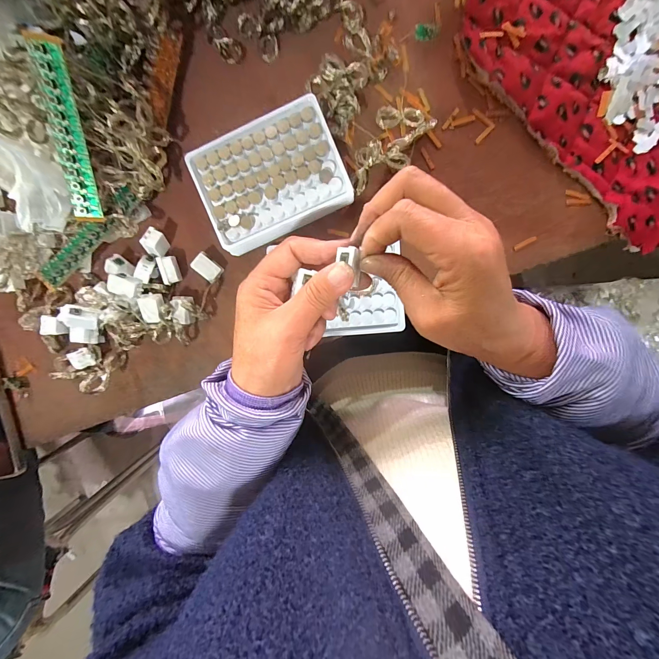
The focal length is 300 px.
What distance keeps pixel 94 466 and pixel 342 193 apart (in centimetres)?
145.3

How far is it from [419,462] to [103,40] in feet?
1.463

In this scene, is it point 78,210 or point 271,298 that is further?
point 78,210

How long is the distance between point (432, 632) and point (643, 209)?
379mm

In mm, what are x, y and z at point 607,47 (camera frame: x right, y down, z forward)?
(250, -254, 272)

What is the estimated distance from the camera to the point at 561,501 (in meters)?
0.173

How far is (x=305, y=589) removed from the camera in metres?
0.172

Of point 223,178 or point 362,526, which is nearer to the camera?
point 362,526

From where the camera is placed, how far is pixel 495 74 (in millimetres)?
277

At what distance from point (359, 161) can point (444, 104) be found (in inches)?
3.79

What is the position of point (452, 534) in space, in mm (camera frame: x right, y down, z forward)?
(77, 129, 190)

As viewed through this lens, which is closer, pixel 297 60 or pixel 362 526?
pixel 362 526

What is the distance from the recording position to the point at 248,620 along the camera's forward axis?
0.521 feet

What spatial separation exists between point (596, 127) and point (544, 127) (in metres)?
0.047

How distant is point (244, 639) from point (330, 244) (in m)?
0.231

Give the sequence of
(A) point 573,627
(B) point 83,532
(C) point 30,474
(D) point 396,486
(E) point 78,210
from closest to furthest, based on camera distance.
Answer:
(A) point 573,627 → (D) point 396,486 → (E) point 78,210 → (C) point 30,474 → (B) point 83,532

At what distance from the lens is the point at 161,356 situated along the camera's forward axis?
0.323 metres

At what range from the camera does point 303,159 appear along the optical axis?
0.880 feet

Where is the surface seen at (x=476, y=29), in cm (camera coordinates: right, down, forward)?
(13.2, -27.1, 27.3)

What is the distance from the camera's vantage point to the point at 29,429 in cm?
33.4

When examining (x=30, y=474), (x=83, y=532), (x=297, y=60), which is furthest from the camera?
(x=83, y=532)

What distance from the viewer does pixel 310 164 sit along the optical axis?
0.270 meters

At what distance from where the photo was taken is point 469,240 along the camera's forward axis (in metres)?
0.164
